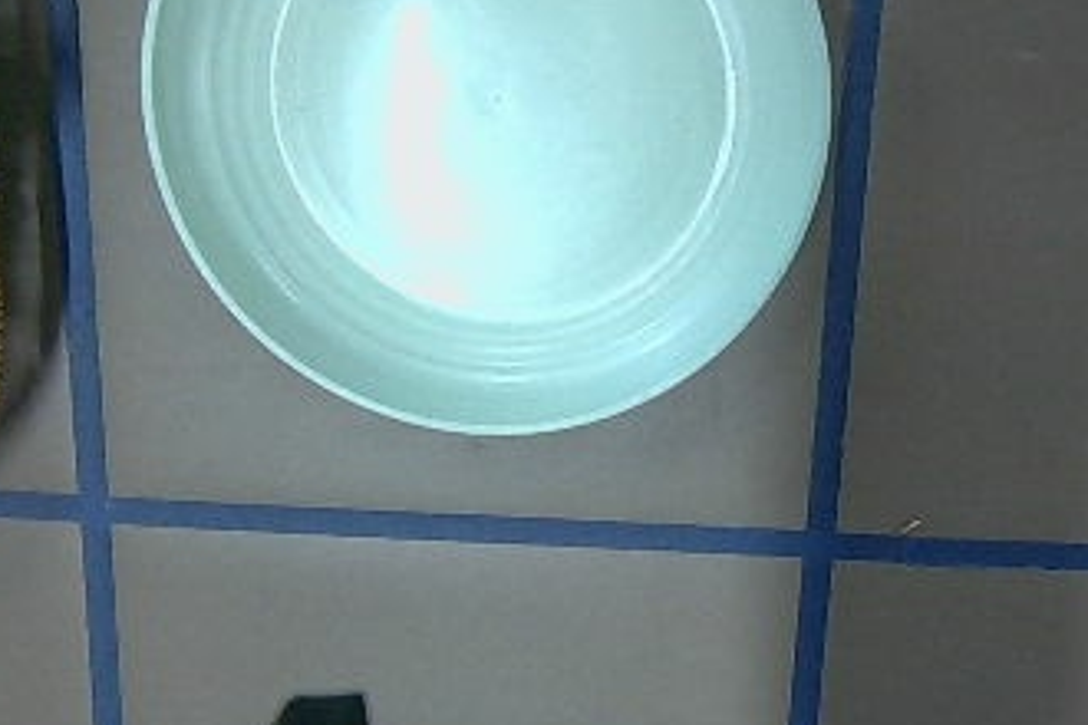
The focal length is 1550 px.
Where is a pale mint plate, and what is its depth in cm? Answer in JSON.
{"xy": [486, 70], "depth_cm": 45.9}
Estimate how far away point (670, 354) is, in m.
0.47
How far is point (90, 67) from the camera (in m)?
0.47
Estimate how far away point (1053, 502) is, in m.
0.51
